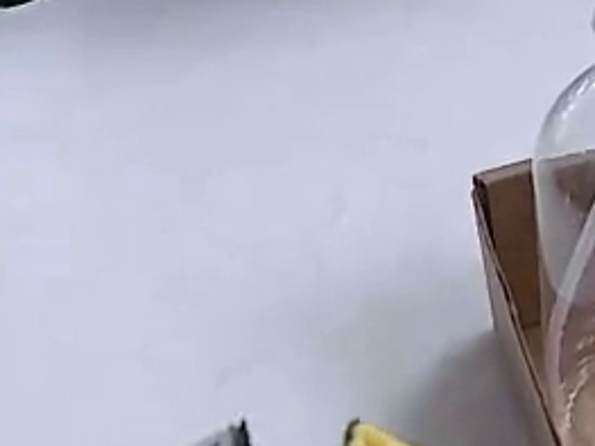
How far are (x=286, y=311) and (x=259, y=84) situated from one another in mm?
102

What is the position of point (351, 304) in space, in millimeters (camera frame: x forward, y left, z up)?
(274, -15, -22)

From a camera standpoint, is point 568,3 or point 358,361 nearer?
point 358,361

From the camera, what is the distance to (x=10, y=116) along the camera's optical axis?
371mm

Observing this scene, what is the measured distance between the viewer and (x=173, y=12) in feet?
1.288

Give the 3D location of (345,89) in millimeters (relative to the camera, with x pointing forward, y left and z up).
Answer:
(338, -16, 44)

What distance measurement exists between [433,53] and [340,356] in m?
0.125

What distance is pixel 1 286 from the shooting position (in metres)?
0.310

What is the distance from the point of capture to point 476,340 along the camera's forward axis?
256mm

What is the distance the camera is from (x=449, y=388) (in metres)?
0.247

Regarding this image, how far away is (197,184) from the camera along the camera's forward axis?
32.2 centimetres

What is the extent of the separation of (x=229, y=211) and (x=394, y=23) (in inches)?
3.83

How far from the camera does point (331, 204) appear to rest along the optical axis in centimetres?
30.2

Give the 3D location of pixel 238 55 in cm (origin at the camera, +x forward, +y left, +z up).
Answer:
(36.4, 2.1, 5.9)

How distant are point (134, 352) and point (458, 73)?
0.137 metres

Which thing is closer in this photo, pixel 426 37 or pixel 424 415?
pixel 424 415

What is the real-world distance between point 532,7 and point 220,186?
123 mm

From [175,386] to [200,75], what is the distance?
0.434 feet

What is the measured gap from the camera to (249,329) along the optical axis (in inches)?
10.85

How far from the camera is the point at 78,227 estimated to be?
321mm
